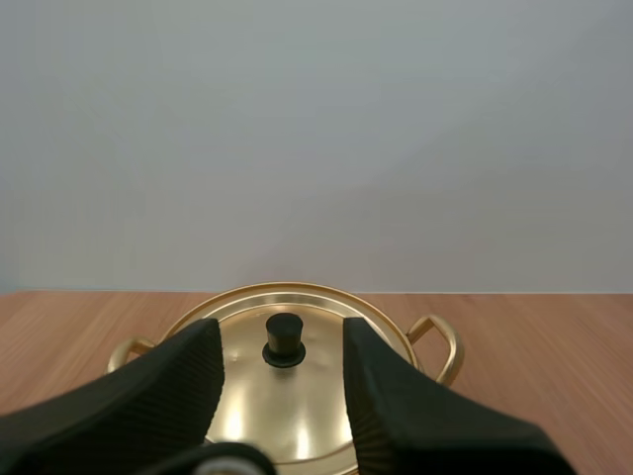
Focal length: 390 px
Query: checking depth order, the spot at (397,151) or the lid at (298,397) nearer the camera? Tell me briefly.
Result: Closer: the lid at (298,397)
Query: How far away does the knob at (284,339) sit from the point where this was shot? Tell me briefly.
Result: Roughly 23 cm from the viewpoint.
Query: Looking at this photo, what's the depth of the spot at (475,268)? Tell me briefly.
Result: About 45 cm.
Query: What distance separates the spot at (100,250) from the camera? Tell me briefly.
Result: Maybe 42 cm.
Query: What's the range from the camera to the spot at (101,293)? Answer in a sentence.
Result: I'd estimate 44 cm.
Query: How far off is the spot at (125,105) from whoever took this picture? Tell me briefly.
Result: Approximately 36 cm.
